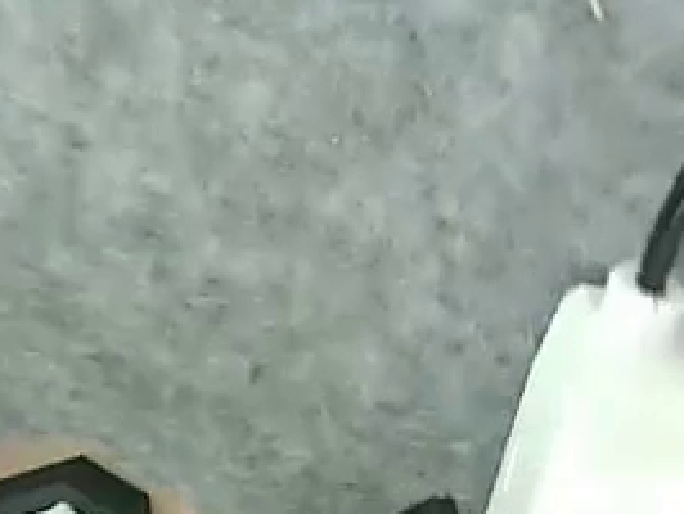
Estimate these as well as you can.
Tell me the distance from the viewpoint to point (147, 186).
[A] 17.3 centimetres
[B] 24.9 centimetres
A
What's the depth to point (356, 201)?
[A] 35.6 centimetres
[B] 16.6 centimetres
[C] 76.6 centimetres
B
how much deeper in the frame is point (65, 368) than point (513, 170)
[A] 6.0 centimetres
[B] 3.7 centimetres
B
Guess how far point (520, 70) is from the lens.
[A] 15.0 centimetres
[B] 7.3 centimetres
A
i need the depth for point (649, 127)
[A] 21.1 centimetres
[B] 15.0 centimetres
B
